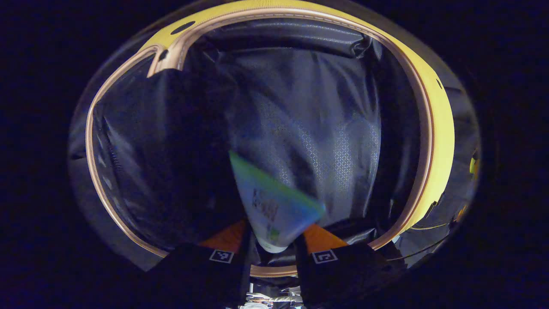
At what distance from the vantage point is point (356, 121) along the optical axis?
0.366 feet
